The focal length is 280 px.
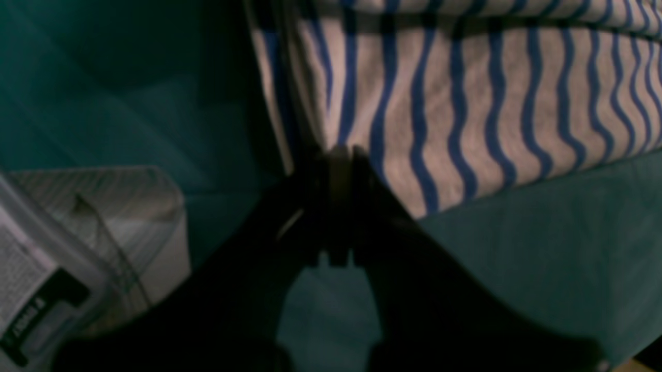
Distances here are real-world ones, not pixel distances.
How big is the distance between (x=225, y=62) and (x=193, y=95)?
0.060 ft

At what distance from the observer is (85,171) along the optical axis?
0.11 m

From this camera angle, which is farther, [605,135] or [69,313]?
[605,135]

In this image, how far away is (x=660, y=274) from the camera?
182mm

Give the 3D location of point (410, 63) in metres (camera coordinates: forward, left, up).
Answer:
(0.122, -0.032, 0.054)

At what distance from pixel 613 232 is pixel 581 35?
117mm

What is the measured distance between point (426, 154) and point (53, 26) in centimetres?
15.4

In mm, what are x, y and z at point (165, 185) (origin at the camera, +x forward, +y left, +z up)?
(115, 70, 1)

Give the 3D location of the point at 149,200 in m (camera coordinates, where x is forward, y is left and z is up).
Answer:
(0.114, 0.076, -0.005)

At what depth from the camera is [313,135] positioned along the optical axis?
0.366ft

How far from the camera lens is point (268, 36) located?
109 millimetres

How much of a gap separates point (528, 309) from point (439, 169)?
0.360ft

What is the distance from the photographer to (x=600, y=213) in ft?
0.54

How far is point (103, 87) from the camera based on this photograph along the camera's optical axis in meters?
0.11

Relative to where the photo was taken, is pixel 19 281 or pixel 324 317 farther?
pixel 324 317

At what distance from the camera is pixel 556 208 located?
15.7 centimetres

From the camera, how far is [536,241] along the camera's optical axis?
0.517ft

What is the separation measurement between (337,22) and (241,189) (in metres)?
0.08

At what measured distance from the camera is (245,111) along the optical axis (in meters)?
0.12

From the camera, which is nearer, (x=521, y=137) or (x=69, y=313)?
(x=69, y=313)

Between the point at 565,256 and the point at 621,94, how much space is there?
94 mm
